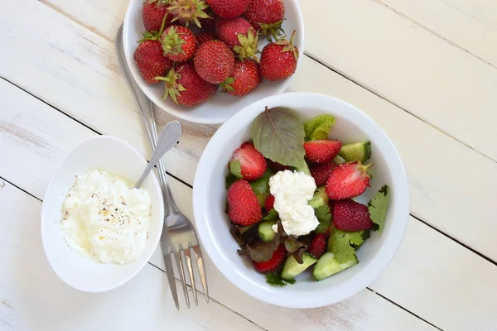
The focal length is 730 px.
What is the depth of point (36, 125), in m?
0.528
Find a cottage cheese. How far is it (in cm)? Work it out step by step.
Pixel: (106, 218)
Opposite edges: (76, 179), (138, 256)
Apparent size = sqrt((138 - 76)^2 + (256 - 179)^2) = 99 px
True size: about 6.8 cm
Depth = focal length * true size / apparent size = 730 * 6.8 / 99 = 50.1 cm
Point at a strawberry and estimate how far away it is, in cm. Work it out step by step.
Pixel: (187, 86)
Opposite edges: (159, 77), (212, 96)
Apparent size = sqrt((212 - 159)^2 + (96 - 77)^2) = 56 px
True size: about 3.8 cm
Depth = focal length * true size / apparent size = 730 * 3.8 / 56 = 49.5 cm
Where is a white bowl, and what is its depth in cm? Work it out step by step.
Pixel: (304, 283)
Opposite edges: (195, 213), (408, 192)
Apparent size = sqrt((408 - 195)^2 + (213 - 192)^2) = 214 px
True size: about 14.0 cm
Depth = focal length * true size / apparent size = 730 * 14.0 / 214 = 47.8 cm
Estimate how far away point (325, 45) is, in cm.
52.3
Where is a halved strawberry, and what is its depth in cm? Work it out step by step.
Pixel: (243, 204)
Opposite edges: (237, 180), (248, 225)
Apparent size = sqrt((248 - 237)^2 + (225 - 180)^2) = 46 px
True size: about 3.0 cm
Depth = focal length * true size / apparent size = 730 * 3.0 / 46 = 47.6 cm
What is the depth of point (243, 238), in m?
0.490
